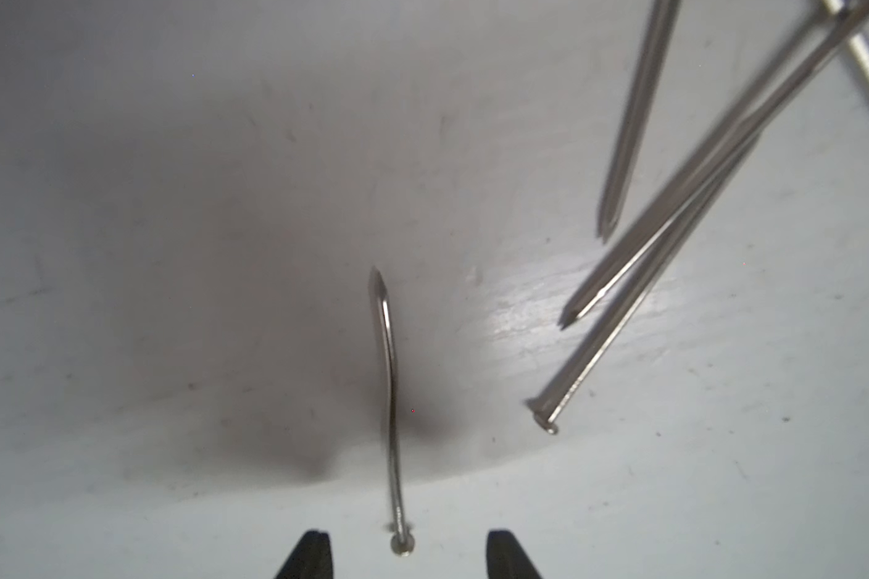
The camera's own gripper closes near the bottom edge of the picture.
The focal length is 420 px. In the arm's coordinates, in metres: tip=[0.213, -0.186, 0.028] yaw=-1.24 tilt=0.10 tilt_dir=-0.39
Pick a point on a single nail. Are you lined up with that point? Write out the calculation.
Single nail: pixel (390, 400)
Where the gripper would land: (409, 483)
Error right in the image ≈ -0.004 m
Error up in the image ≈ 0.026 m
Image right, in the arm's axes = (cos(yaw), sin(yaw)) = (cos(-1.24), sin(-1.24)) = (0.325, -0.946)
Image up, in the arm's axes = (-sin(yaw), cos(yaw)) = (0.946, 0.325)
Move = error right * image right + error up * image up = -0.004 * (0.325, -0.946) + 0.026 * (0.946, 0.325) = (0.023, 0.012) m
Goal = tip + move = (0.213, -0.186) + (0.023, 0.012) = (0.236, -0.174) m
Distance to move = sqrt(0.023^2 + 0.012^2) = 0.026 m
Lined up (within 0.02 m)? 0.026 >= 0.02, so no
